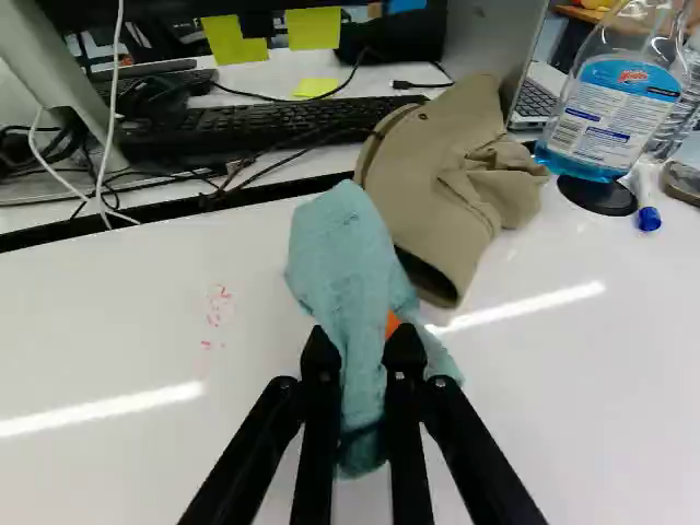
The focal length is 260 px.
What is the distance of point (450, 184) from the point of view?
270mm

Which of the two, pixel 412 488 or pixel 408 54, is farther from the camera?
pixel 408 54

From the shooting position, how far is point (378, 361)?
115 millimetres

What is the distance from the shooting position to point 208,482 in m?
0.085

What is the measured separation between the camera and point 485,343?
0.201 m

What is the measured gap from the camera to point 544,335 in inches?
8.08

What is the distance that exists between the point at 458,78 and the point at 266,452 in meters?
0.627

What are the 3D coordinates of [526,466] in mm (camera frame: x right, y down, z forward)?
(101, 118, 154)

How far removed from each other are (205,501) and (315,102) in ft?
1.534

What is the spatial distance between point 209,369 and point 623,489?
0.275 metres

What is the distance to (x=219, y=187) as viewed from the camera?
0.310 metres

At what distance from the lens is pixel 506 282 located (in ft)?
0.774

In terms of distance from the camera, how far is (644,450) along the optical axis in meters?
0.157

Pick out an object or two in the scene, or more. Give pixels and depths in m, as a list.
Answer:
- laptop (536, 98): 0.427 m
- black keyboard (264, 125): 0.342 m
- green towel (345, 246): 0.136 m
- tan cap (443, 181): 0.279 m
- blue cap (648, 209): 0.273 m

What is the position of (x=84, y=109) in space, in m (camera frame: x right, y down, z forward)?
(-0.289, -0.170, 0.262)

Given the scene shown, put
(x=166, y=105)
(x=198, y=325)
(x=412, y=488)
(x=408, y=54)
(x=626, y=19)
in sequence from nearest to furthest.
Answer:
(x=412, y=488) < (x=198, y=325) < (x=626, y=19) < (x=166, y=105) < (x=408, y=54)

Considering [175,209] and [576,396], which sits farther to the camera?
[175,209]

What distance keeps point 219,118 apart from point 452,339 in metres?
0.405
